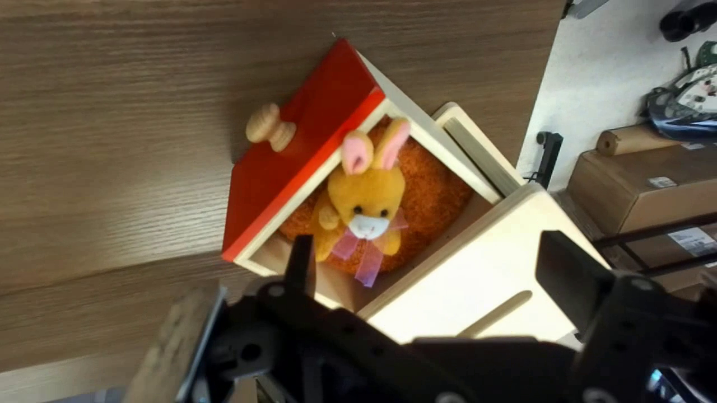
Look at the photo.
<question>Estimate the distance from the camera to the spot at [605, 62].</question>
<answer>51.5 inches</answer>
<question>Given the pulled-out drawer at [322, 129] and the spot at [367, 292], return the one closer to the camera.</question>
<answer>the pulled-out drawer at [322, 129]</answer>
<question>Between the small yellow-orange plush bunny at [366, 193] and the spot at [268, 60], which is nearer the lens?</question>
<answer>the small yellow-orange plush bunny at [366, 193]</answer>
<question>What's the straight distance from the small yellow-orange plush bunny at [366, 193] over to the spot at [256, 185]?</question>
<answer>2.8 inches</answer>
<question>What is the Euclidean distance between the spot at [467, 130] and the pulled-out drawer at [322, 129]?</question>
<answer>5.3 inches</answer>
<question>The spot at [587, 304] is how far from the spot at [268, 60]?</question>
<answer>8.4 inches</answer>
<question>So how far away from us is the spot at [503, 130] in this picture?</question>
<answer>12.9 inches</answer>
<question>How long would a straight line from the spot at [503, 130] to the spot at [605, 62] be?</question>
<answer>49.2 inches</answer>
